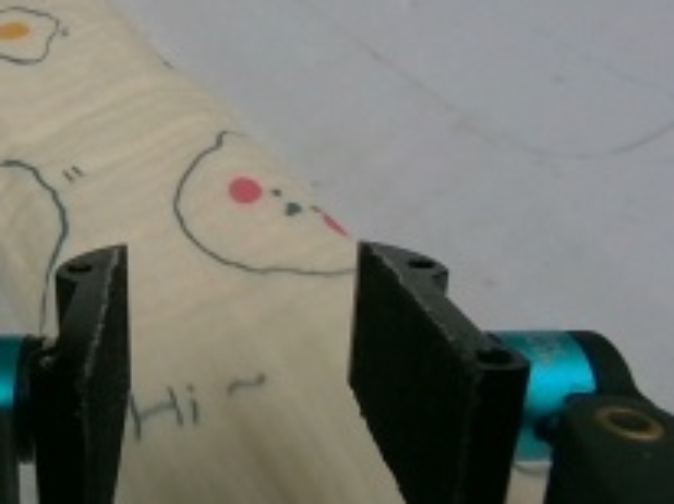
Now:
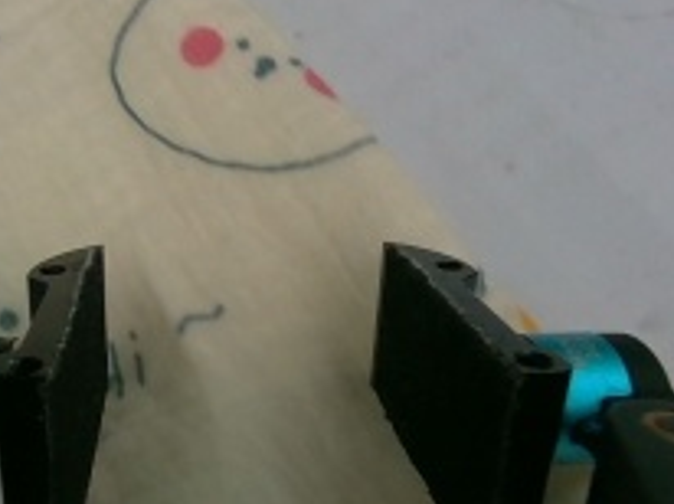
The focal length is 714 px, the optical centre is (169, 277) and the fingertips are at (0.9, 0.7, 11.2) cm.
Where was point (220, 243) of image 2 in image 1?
[258, 330]
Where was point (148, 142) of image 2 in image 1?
[202, 257]
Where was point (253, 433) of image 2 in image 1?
[285, 481]
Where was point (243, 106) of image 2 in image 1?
[276, 234]
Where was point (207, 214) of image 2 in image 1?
[248, 308]
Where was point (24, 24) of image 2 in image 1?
[107, 167]
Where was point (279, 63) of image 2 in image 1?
[304, 208]
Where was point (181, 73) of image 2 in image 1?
[229, 207]
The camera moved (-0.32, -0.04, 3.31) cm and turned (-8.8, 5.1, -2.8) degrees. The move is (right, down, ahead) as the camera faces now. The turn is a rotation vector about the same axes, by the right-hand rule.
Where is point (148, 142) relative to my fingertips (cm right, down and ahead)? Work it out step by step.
In image 1: (202, 257)
Lens distortion: small
With the camera's turn undone = (202, 257) rotated by (8.8, -5.1, 2.8) degrees = (142, 146)
Parallax in x = 142 − 148 = -6 px, too small to triangulate
Depth ≈ 11.4 cm
Right of the camera = (x − centre x) × depth ÷ focal length = (148 − 169) × 11.4 ÷ 714 = -0.3 cm
Down from the camera = (y − centre y) × depth ÷ focal length = (142 − 277) × 11.4 ÷ 714 = -2.2 cm
Offset = (right, down, depth) − fingertips = (-0.3, -2.2, 11.4) − (0.9, 0.7, 11.2) = (-1.2, -2.9, 0.2) cm
Is that point where the fingertips would close? no
